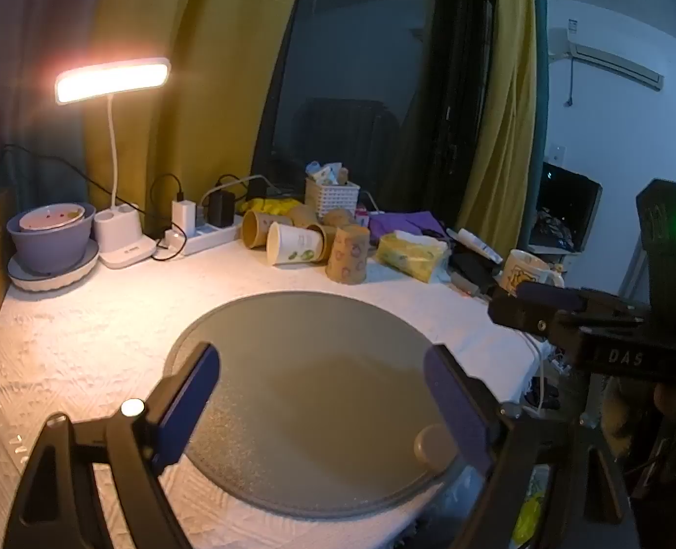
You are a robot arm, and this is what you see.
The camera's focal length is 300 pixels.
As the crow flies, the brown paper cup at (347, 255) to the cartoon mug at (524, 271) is 35.4 cm.
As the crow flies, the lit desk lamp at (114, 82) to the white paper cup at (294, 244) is 37.4 cm.
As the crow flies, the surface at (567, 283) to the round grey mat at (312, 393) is 203.3 cm.
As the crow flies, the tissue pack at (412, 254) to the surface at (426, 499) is 42.1 cm.
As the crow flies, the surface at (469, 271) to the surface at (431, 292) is 12.5 cm.
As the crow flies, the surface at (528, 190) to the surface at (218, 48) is 121.2 cm.
